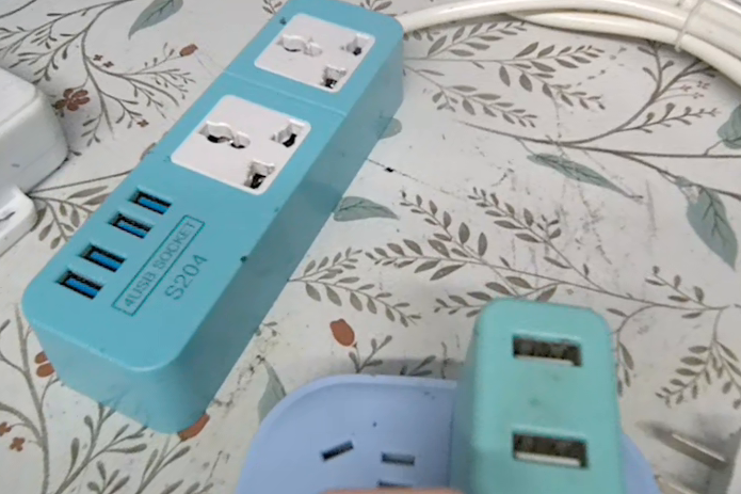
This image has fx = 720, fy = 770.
After mirroring the image horizontally, which of the two has the larger x coordinate, the teal plug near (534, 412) or the teal power strip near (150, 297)?
(A) the teal plug
(B) the teal power strip
(B)
To guide a person at the camera from the teal power strip to the teal plug, do I say go right or left?
(A) right
(B) left
(A)
Should the photographer's focus distance for the teal power strip be set nearer or farther compared with that for the teal plug?
(A) farther
(B) nearer
(A)
